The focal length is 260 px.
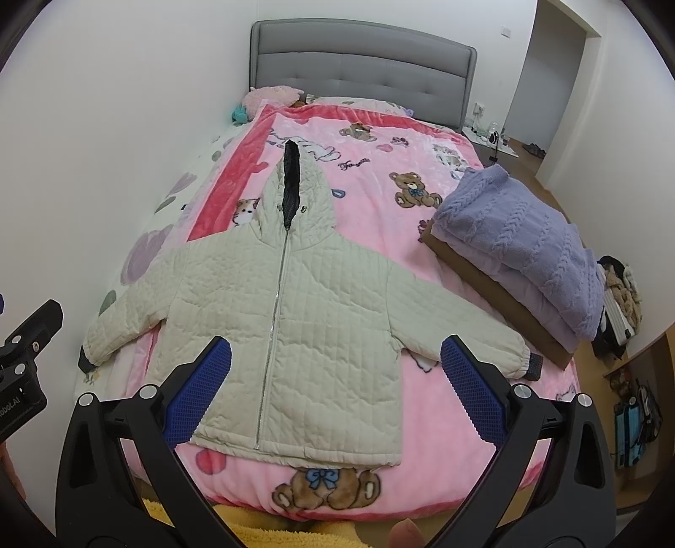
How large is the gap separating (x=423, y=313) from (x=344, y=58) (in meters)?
1.662

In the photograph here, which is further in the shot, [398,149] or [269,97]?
[269,97]

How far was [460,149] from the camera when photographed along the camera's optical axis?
49.37 inches

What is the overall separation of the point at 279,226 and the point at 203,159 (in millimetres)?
723

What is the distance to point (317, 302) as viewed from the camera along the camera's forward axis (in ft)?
1.802

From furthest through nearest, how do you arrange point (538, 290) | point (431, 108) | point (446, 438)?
point (431, 108) → point (538, 290) → point (446, 438)

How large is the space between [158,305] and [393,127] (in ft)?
4.482

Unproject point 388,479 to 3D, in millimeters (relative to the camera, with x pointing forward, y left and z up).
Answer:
(352, -96, -394)

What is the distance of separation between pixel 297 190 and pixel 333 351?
18.45 inches

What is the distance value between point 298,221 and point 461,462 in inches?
27.43

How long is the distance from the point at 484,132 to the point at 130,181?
90.20 inches

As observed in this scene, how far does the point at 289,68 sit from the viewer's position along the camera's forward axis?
134.6 cm

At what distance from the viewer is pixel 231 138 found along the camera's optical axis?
3.849 ft

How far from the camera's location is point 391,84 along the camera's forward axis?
139.8cm

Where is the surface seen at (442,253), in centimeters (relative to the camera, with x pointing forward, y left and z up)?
(68.2, -29.6, 3.7)

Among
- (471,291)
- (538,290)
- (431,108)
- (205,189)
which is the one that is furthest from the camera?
(431,108)

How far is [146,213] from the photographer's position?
76.1 cm

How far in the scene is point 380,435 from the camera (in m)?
0.378

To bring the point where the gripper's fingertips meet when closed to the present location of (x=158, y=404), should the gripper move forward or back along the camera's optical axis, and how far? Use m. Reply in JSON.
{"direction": "back", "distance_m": 0.067}

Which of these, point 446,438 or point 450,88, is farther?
point 450,88

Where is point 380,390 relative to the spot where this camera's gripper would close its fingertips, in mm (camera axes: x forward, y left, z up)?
(306, -80, -191)

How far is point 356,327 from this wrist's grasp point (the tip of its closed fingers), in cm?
39.3

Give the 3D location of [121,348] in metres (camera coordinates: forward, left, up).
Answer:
(0.435, 0.513, -0.195)

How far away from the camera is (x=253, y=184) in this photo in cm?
83.4

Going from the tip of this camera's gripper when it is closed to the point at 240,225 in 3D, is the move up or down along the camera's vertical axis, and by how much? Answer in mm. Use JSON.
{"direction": "up", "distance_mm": 148}

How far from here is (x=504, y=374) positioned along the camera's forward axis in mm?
462

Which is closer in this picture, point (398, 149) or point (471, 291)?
point (471, 291)
